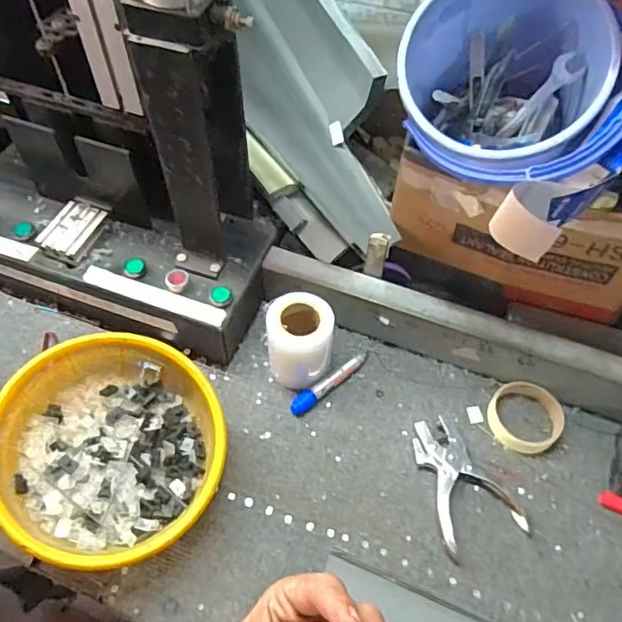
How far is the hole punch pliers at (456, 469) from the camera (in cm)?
64.8
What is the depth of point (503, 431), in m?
0.679
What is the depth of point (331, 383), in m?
0.707
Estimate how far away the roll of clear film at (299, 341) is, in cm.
69.1
